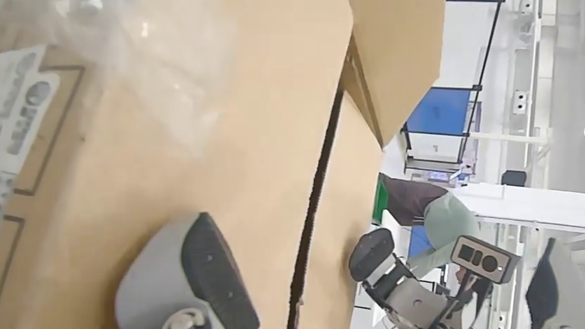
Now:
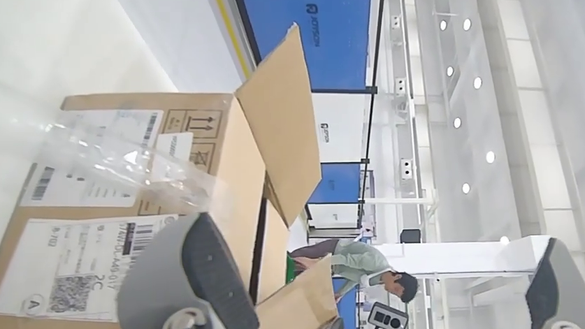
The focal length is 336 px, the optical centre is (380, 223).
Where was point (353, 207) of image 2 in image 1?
[455, 140]
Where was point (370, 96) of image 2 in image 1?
[495, 6]
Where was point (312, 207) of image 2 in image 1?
[412, 136]
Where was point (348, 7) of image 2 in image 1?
out of view
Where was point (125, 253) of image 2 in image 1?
out of view
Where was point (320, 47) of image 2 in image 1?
out of view
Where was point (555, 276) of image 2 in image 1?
on the gripper
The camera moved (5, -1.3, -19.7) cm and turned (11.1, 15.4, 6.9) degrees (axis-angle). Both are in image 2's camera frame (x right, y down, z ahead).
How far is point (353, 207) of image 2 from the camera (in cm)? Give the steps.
Same point in image 1: (455, 140)
Lens distortion: small
Corrected for the turn = (455, 140) rotated by (-11.1, -15.4, -6.9) degrees = (356, 205)
Shift in x = 356 − 353 = 3 px, too small to triangulate
Depth ≈ 582.6 cm
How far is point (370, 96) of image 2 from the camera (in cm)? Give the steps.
Same point in image 1: (495, 6)
Lens distortion: too large to triangulate
Depth ≈ 330.9 cm
